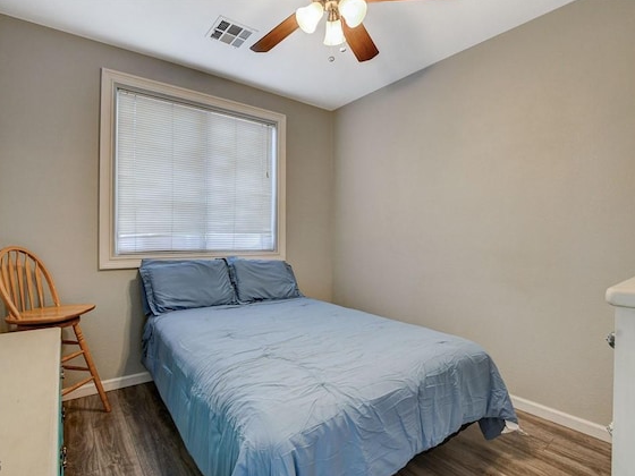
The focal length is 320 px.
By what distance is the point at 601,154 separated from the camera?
6.75 feet

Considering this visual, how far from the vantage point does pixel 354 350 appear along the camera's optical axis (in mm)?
1651

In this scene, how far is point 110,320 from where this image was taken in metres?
2.44

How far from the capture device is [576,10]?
2150 millimetres

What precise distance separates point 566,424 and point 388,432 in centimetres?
165

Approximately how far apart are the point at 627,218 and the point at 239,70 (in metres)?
3.02

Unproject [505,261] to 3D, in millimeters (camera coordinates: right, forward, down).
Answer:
(1364, 2447, 169)

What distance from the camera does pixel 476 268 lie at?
8.53 feet

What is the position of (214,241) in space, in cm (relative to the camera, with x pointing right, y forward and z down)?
(-100, 307, 4)

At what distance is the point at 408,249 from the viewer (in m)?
3.07

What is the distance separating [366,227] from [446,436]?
2.23 m

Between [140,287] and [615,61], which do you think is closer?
[615,61]

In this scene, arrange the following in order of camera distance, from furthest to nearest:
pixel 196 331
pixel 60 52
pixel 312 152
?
pixel 312 152, pixel 60 52, pixel 196 331

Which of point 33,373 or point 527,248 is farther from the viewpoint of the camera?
point 527,248

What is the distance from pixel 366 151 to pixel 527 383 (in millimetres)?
2458

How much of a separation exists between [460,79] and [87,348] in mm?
3514

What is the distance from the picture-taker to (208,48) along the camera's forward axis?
2550mm

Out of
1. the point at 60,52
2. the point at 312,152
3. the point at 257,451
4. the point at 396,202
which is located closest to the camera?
the point at 257,451

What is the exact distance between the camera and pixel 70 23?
2.20 metres

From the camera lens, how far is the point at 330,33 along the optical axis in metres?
1.81

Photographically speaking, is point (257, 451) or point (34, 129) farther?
point (34, 129)

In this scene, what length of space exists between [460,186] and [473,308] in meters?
0.98

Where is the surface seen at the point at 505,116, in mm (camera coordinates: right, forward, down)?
(1369, 2455, -895)
